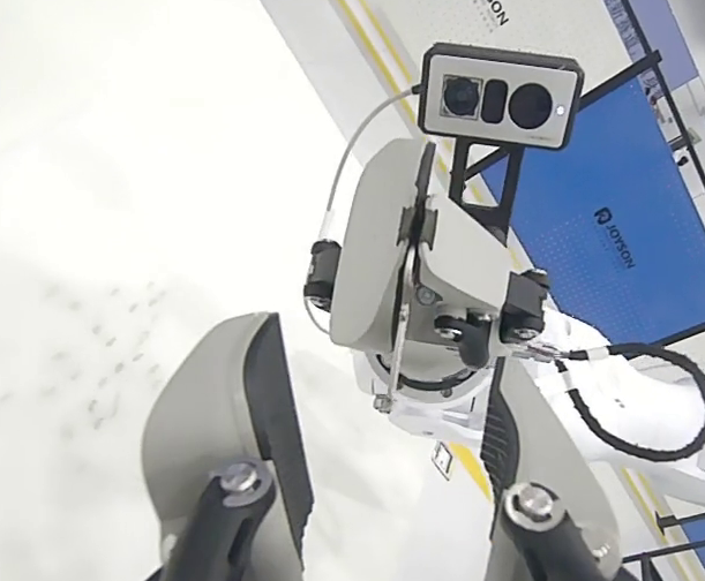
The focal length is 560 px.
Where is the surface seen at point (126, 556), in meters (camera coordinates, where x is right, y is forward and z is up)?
(-0.120, 0.281, -0.139)

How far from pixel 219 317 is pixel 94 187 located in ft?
0.37

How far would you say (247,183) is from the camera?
19.93 inches

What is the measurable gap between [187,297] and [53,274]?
8.9cm

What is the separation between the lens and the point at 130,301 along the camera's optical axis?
0.36m

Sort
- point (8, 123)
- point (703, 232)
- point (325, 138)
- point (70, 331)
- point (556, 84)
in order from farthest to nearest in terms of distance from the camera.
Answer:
point (703, 232), point (325, 138), point (8, 123), point (70, 331), point (556, 84)

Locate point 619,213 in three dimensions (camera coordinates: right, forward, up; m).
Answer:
(1.402, 2.868, 0.410)

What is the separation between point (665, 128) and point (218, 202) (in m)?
2.83

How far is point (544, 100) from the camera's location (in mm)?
235

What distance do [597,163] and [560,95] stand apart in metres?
2.91

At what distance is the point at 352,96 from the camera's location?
264.8 cm

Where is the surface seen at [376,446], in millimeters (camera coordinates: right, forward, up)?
(22, 507, -146)

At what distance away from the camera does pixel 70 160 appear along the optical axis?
36.8 centimetres

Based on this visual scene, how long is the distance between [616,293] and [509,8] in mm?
1564

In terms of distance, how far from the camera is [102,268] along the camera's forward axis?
35.0 cm

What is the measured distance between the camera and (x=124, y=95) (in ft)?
1.42

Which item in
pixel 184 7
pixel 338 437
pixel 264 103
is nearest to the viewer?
pixel 338 437

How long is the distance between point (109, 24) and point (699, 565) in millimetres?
4051

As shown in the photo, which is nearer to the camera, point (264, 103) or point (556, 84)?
point (556, 84)

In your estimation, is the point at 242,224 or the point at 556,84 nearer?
the point at 556,84

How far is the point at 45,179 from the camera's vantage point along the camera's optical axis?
34.8 centimetres

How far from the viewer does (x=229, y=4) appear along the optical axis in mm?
614

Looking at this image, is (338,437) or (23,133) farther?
(338,437)
